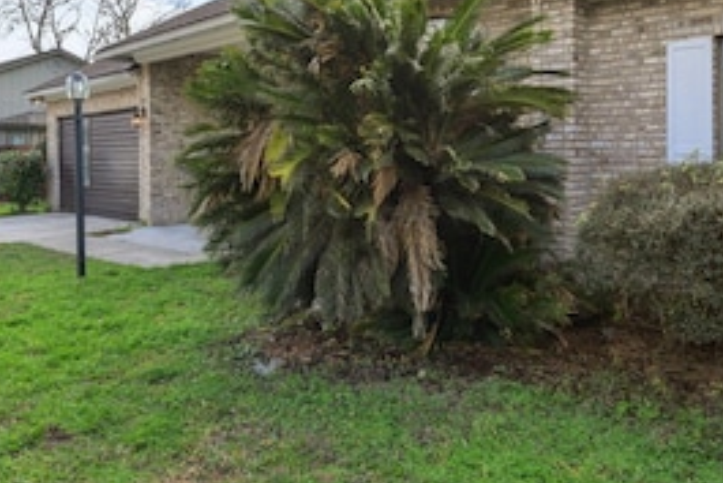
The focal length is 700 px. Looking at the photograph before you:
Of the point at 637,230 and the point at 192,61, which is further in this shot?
the point at 192,61

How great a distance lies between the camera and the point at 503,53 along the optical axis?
4333mm

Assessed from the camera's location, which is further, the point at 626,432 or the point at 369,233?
the point at 369,233

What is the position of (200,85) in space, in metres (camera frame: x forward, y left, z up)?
(4.98, 1.15, 1.15)

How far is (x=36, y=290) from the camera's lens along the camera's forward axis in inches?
292

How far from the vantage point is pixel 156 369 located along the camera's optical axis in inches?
190

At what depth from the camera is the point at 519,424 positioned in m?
3.77

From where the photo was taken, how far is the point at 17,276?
8196 millimetres

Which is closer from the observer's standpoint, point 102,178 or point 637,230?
point 637,230

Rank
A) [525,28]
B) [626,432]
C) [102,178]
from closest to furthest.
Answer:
[626,432] → [525,28] → [102,178]

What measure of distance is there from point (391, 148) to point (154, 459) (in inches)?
81.7

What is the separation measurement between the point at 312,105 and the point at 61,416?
2240 millimetres

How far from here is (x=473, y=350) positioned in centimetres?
493

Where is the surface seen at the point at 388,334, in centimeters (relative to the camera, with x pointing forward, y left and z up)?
(504, -21, -62)

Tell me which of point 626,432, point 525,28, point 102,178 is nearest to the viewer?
point 626,432

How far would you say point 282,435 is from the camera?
377cm

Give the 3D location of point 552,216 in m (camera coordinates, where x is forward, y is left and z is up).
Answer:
(4.75, -1.33, 0.20)

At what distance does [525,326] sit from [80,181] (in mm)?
5619

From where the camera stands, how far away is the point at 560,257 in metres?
5.54

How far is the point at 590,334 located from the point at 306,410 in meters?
2.35

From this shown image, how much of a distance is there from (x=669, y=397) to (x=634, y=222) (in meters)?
1.04

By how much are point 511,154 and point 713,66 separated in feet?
7.96

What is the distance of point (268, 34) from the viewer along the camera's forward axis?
4517 mm
